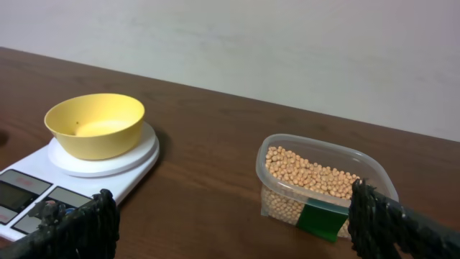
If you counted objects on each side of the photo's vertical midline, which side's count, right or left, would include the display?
left

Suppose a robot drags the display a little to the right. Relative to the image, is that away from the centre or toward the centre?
toward the centre

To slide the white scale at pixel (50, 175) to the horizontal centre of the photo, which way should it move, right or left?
right

